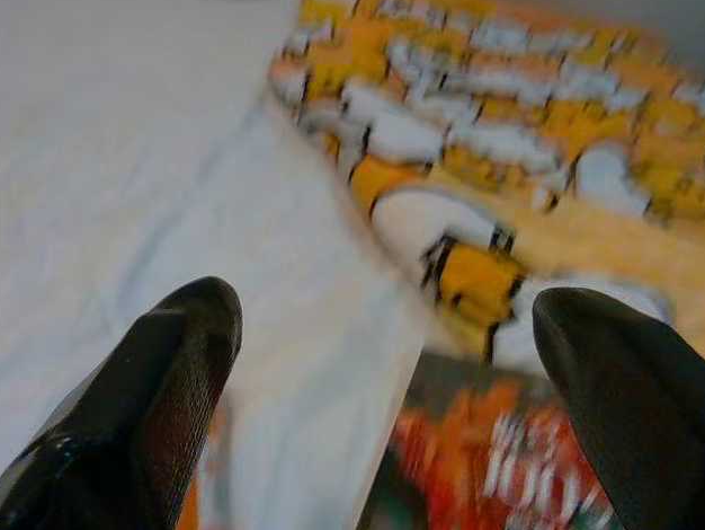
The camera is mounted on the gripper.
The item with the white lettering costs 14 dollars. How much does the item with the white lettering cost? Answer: It costs 14 dollars.
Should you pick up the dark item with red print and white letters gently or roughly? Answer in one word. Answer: Gently
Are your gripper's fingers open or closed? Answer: Your gripper's fingers are open.
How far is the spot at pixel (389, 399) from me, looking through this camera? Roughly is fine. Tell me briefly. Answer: The distance between the lens and the spot at pixel (389, 399) is 28 cm.
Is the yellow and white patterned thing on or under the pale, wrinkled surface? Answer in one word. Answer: On
